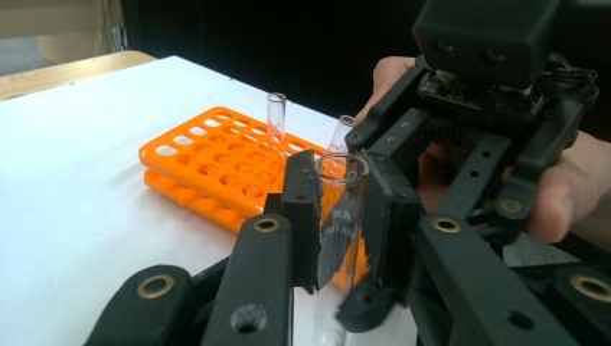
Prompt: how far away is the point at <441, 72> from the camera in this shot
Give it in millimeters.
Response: It's about 150mm away.

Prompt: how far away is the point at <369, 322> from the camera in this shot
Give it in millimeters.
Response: About 104mm.

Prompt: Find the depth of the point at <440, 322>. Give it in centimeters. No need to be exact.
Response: Around 7cm.

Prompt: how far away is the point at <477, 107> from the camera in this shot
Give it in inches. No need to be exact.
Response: Maybe 5in.

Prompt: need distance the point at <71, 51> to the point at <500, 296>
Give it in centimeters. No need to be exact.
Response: approx 223cm

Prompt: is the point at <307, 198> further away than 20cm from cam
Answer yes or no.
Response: no

